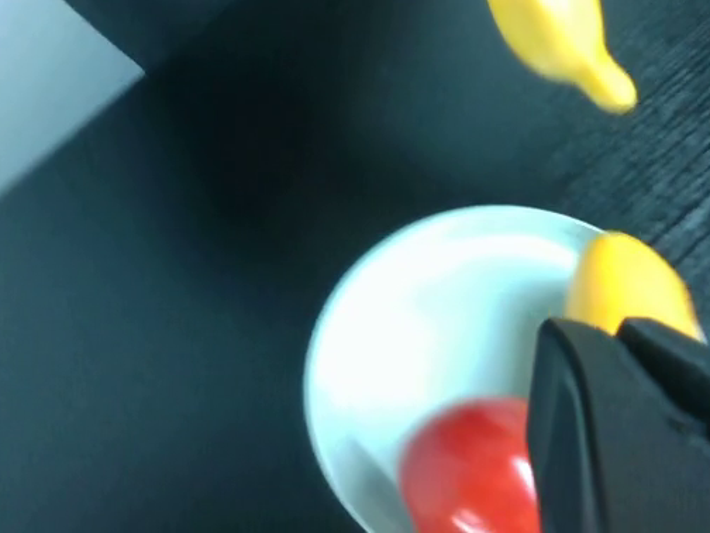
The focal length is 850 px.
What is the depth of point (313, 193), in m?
0.502
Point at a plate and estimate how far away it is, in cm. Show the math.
Pixel: (426, 329)
Opposite edges: (323, 308), (518, 396)
Size in the image = sqrt((518 - 323)**2 + (396 - 308)**2) = 214 px
Actual size ~ 10.7 cm
Distance = focal length * actual size / size in the image = 850 * 10.7 / 214 = 42.5 cm
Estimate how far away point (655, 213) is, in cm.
42.7
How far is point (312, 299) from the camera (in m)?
0.473
